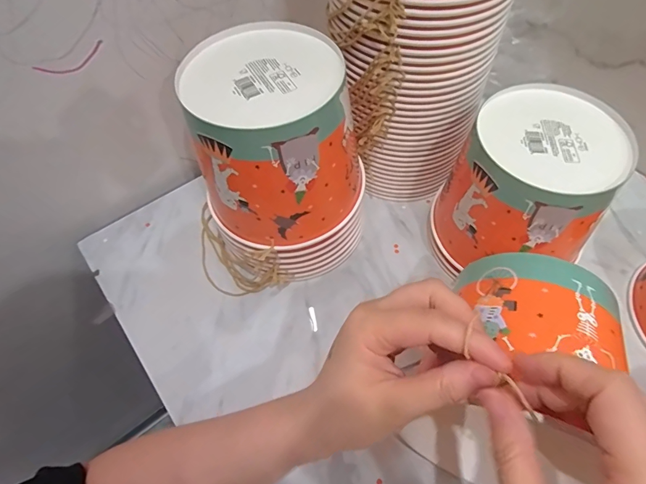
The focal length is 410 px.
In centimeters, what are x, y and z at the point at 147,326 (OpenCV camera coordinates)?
(-17.8, 8.6, 43.7)

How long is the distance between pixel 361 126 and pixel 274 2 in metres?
0.17

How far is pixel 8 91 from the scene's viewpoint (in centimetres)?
36.8

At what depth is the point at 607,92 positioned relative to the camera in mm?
474

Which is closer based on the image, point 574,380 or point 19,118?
point 574,380

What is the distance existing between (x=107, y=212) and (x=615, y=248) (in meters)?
0.59

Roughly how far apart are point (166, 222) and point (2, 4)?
24.3cm

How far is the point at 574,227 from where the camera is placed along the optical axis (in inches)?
13.02

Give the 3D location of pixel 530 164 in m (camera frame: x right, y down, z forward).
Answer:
(0.171, -0.063, 0.323)

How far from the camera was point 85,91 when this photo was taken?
1.323ft

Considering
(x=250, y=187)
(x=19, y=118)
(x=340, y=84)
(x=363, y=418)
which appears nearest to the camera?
(x=363, y=418)

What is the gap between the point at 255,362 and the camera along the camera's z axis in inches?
16.11

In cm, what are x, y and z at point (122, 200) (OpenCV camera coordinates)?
(-23.9, -5.0, 51.3)

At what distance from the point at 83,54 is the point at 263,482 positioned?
0.39m

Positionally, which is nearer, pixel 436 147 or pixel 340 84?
pixel 340 84

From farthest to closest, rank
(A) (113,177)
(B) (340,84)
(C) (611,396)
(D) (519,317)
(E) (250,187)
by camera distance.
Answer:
(A) (113,177) > (E) (250,187) > (B) (340,84) > (D) (519,317) > (C) (611,396)

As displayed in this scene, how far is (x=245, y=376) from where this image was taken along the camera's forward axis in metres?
0.41

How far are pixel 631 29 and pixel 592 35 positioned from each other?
0.04 metres

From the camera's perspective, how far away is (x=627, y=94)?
45.8cm

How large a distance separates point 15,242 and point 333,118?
0.39 m

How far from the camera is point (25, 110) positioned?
1.266ft

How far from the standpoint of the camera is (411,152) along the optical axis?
1.411 ft

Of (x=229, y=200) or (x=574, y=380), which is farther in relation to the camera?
(x=229, y=200)
